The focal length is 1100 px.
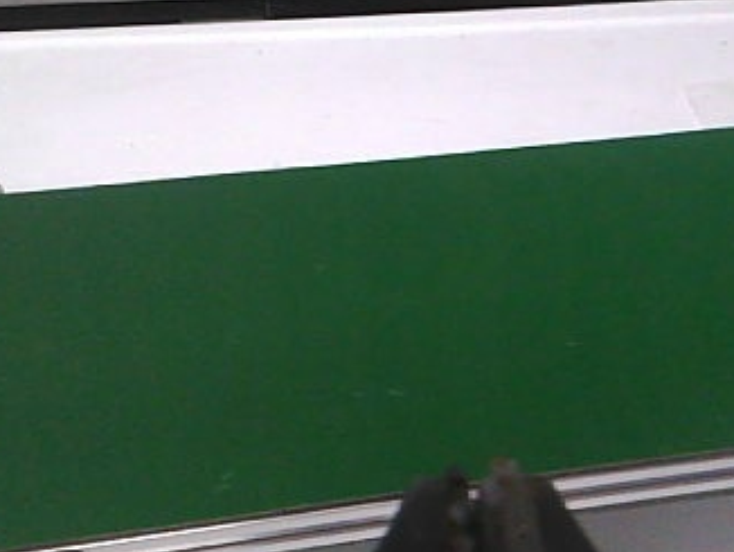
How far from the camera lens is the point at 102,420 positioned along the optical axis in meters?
0.350

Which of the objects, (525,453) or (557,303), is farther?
(557,303)

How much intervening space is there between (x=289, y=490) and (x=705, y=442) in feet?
0.421

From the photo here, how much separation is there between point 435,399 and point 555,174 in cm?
11.5

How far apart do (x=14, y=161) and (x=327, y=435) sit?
26.2 centimetres

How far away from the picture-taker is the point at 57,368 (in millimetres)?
365

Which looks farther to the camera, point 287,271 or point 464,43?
point 464,43

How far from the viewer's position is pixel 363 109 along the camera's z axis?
554mm

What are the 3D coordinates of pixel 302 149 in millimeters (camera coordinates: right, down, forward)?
(-30, -60, 535)

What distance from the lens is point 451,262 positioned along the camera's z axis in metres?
0.391

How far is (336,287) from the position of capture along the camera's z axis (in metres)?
0.384

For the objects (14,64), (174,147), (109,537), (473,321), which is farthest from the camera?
(14,64)

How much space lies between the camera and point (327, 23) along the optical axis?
0.601 metres

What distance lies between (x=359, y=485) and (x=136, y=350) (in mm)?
90

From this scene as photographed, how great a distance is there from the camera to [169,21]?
1.983ft

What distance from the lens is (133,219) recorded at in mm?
409

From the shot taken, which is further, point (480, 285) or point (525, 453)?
point (480, 285)

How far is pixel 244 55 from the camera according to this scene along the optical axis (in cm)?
58.4

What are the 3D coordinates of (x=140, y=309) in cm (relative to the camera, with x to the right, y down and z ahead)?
(-7.5, 1.1, 38.0)

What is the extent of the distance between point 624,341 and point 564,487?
0.195 ft

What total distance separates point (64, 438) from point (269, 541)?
0.233 feet

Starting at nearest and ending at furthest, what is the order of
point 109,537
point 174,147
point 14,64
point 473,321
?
point 109,537 → point 473,321 → point 174,147 → point 14,64

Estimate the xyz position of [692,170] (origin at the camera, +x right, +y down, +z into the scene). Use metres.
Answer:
(0.125, -0.041, 0.417)
